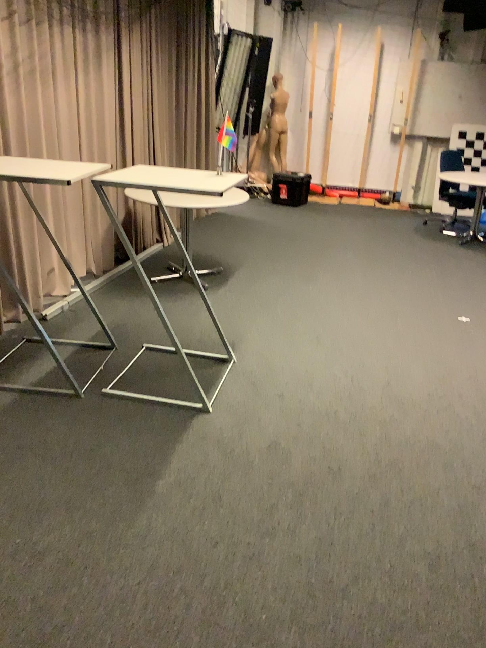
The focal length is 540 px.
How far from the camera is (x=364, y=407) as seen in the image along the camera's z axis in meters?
2.83

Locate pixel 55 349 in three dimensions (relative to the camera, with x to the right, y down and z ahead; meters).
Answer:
(-1.10, 0.19, 3.18)

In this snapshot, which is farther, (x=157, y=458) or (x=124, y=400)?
(x=124, y=400)

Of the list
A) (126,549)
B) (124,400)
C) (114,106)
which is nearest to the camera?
(126,549)

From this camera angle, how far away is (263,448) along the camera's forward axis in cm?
246

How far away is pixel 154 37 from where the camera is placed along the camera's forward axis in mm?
4688

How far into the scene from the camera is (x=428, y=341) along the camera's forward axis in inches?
145

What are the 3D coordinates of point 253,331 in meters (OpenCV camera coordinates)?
(0.07, 0.10, 3.62)

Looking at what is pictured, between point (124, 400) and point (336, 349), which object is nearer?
point (124, 400)

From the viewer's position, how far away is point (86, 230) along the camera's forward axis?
13.6 ft

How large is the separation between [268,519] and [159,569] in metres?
0.46

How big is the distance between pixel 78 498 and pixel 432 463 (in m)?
1.53

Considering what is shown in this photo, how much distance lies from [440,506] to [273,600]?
84 cm

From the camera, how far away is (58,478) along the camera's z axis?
2188 millimetres

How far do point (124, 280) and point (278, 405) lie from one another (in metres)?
2.06

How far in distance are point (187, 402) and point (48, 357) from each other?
88 cm

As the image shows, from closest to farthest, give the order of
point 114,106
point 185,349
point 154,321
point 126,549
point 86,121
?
point 126,549, point 185,349, point 154,321, point 86,121, point 114,106

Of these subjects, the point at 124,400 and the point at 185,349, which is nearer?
the point at 124,400

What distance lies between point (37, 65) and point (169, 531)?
289cm

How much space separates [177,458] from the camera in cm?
235

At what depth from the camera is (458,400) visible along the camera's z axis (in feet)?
9.71

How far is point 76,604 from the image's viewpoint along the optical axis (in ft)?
5.43

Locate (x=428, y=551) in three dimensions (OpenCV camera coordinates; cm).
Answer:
(67, 85, 194)
